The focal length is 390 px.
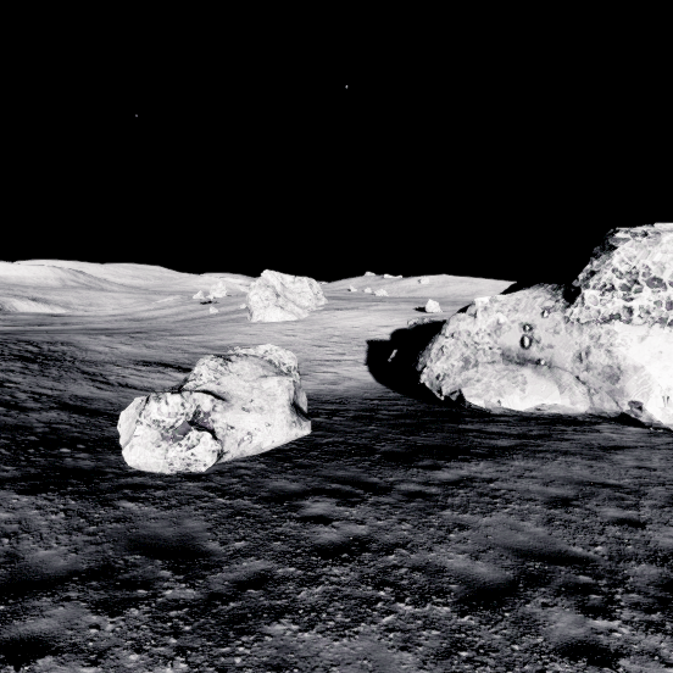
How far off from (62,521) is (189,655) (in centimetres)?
384

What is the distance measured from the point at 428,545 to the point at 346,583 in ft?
5.54

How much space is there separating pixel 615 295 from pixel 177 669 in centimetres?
1511

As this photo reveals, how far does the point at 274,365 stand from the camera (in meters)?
12.9

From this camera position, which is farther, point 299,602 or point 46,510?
point 46,510

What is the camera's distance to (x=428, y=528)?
6.72 metres

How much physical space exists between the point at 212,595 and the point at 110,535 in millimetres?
2305

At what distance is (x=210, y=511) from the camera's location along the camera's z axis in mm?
6991

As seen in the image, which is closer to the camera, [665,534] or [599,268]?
[665,534]

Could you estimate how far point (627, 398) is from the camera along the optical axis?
12.3 m

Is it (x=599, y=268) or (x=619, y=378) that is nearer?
(x=619, y=378)

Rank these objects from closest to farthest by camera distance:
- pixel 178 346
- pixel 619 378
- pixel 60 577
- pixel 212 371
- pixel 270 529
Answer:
1. pixel 60 577
2. pixel 270 529
3. pixel 212 371
4. pixel 619 378
5. pixel 178 346

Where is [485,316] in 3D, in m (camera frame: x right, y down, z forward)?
(6.53, -0.85, 16.98)

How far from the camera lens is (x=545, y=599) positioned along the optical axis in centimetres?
498

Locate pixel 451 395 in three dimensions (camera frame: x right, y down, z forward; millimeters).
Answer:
(4922, 2551, 16539)

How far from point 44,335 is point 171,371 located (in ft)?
76.6

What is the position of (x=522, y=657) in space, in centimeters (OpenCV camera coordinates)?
(197, 341, 404)

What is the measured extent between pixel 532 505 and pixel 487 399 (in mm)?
7508

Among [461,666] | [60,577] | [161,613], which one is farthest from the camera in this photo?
[60,577]

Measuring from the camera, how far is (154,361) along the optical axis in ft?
95.1

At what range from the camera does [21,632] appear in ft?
13.2

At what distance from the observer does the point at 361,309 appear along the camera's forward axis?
60.2 metres

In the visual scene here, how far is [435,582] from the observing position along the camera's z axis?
525 cm
